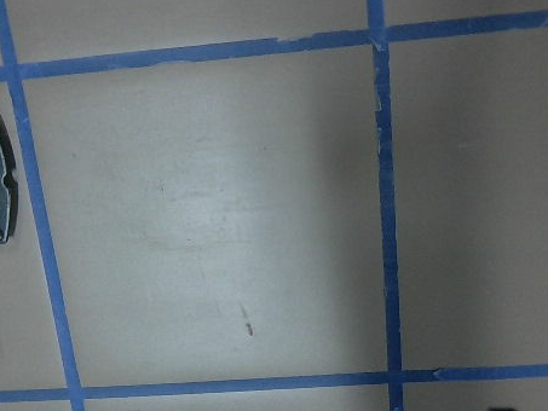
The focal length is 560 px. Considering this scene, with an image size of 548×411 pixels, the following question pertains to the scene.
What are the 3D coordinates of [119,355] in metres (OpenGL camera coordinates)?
(-0.116, -0.113, -0.415)

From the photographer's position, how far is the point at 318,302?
1.304 feet

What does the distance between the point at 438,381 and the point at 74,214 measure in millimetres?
287

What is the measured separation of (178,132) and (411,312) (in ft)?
0.672

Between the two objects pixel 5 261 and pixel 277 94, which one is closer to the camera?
pixel 277 94

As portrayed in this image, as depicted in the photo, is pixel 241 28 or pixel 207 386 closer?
pixel 241 28

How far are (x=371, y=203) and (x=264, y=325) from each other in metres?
0.117

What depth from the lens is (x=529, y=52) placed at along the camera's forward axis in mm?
354

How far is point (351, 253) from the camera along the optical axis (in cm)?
38.8

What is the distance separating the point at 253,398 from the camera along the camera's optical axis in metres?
0.417

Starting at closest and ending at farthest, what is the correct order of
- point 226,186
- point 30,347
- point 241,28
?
point 241,28
point 226,186
point 30,347

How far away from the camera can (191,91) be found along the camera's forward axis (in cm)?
36.9

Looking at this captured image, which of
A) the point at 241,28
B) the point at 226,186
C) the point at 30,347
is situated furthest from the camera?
the point at 30,347

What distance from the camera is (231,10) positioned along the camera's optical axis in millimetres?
357

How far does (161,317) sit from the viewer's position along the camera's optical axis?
1.332 ft

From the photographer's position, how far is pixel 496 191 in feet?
1.227

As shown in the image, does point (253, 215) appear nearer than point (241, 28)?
No

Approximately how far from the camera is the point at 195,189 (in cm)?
38.4

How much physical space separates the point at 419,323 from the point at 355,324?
0.045 meters

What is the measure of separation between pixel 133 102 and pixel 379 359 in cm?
24.9

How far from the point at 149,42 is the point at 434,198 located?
213 millimetres

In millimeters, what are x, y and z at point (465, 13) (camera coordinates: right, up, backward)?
(118, 118, -351)

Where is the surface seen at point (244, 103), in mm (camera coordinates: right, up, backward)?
(-19, 67, -369)
